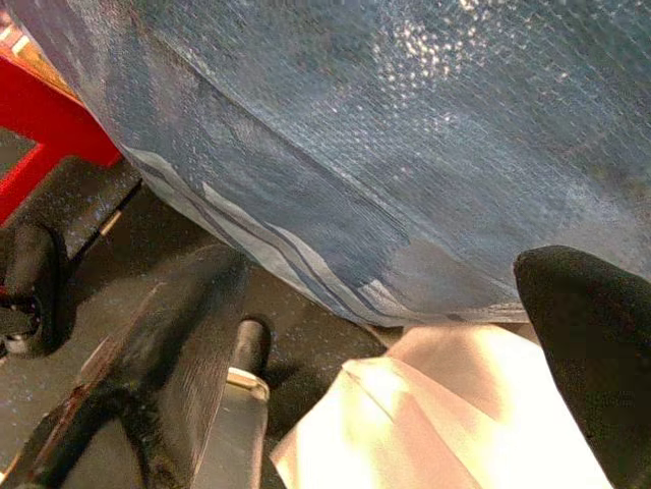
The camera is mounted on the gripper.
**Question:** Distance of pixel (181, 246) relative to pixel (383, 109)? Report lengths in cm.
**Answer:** approx. 56.2 cm

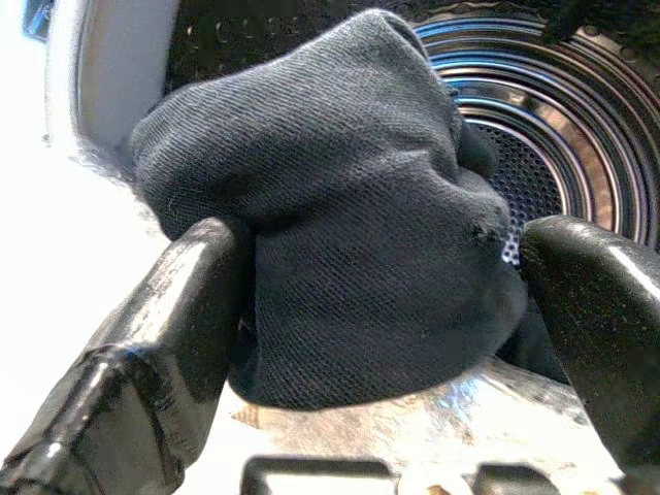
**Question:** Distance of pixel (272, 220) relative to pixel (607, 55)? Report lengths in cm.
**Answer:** approx. 66.0 cm

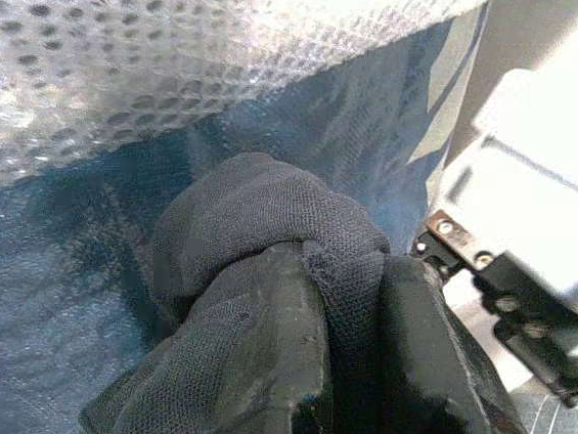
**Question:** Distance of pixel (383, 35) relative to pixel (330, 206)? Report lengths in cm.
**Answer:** approx. 13.5 cm

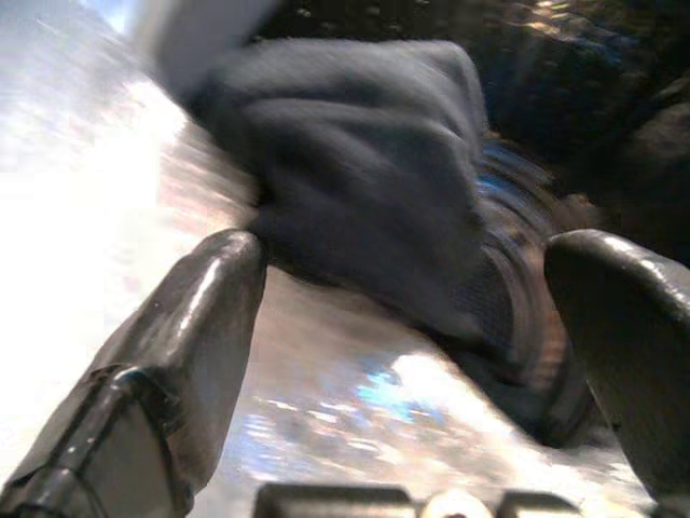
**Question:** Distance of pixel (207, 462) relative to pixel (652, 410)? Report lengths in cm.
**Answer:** approx. 7.1 cm

